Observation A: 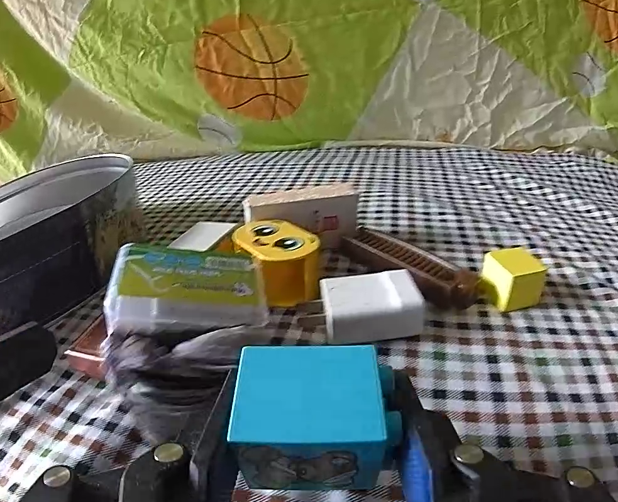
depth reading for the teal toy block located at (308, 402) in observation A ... 8.9 cm
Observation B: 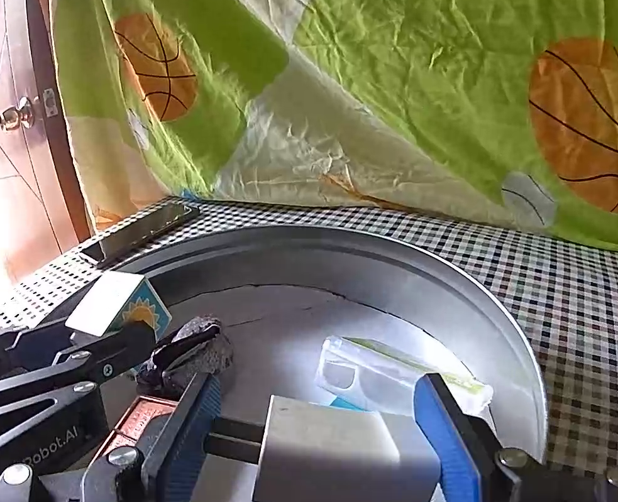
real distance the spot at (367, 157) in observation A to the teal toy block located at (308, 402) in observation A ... 44.4 cm
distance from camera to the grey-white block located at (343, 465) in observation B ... 8.4 cm
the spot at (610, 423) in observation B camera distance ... 15.6 cm
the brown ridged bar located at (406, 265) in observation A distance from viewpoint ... 22.3 cm
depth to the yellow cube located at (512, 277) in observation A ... 18.8 cm
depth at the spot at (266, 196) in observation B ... 47.0 cm
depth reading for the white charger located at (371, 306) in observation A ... 18.2 cm
